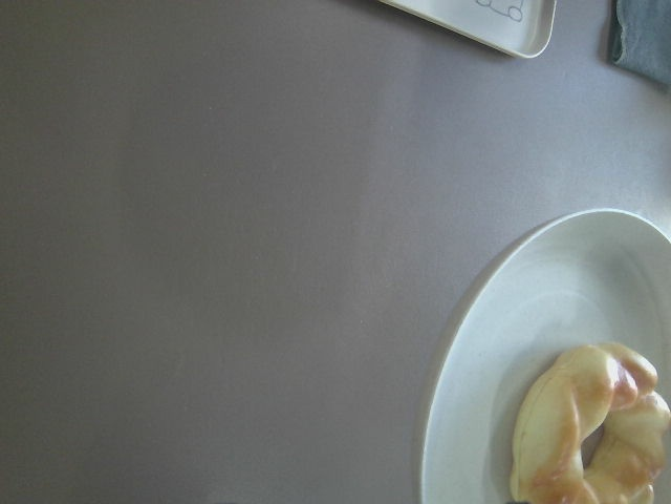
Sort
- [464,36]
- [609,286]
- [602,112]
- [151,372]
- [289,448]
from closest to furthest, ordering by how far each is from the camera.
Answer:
1. [609,286]
2. [151,372]
3. [289,448]
4. [464,36]
5. [602,112]

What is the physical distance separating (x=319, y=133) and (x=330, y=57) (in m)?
0.06

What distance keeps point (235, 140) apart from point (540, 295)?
229 mm

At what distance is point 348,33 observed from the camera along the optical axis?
0.38m

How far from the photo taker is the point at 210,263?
13.64 inches

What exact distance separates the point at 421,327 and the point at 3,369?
31.5cm

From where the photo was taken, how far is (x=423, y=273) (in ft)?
1.42

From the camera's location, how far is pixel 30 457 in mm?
307

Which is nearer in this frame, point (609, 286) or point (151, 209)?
point (609, 286)

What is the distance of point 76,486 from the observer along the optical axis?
1.054 feet

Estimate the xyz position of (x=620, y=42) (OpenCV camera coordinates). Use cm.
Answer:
(30.6, -22.9, 52.3)

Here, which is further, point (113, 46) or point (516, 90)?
point (516, 90)

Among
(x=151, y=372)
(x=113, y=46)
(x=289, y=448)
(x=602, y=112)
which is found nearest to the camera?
(x=113, y=46)

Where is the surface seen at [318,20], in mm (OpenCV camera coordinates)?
(-13, -175, 364)

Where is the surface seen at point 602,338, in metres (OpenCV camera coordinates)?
(0.133, 0.042, 0.243)

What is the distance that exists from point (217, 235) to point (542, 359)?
226 millimetres

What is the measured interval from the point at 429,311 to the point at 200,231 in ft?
0.71

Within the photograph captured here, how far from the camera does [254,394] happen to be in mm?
372

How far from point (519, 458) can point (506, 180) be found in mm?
312

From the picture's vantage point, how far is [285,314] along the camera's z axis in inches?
14.87

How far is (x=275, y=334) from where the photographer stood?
0.38 m

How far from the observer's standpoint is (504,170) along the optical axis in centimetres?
46.7

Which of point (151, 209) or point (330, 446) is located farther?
point (330, 446)
